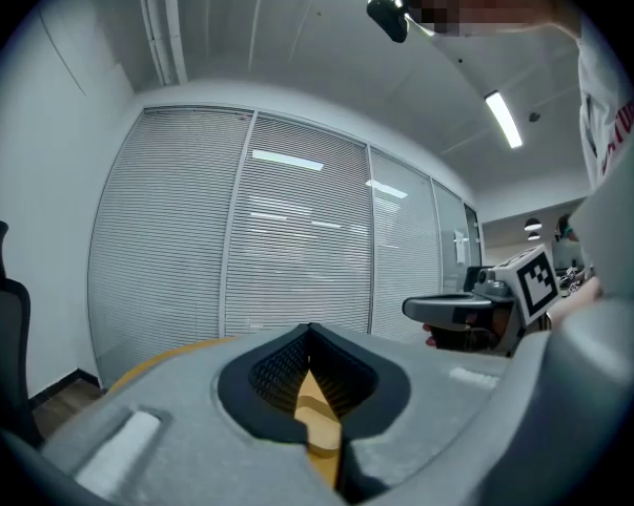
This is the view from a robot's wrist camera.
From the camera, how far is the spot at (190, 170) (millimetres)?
~816 millimetres
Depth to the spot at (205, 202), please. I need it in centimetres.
~84.9 centimetres
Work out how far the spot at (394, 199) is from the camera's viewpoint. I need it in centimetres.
~142.9 centimetres
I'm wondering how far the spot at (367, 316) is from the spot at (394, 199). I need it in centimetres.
~111.9 centimetres
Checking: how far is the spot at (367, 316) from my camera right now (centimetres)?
~120.4 centimetres
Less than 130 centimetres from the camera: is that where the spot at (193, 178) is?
yes
